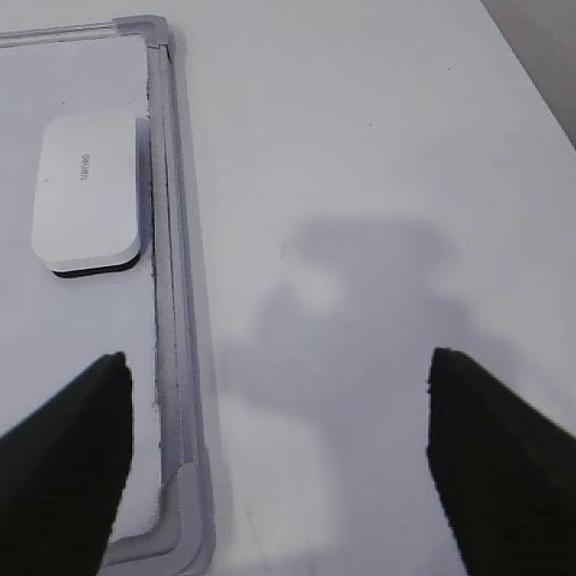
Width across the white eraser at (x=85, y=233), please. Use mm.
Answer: 63 mm.
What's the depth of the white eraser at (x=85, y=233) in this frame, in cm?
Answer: 35.6 cm.
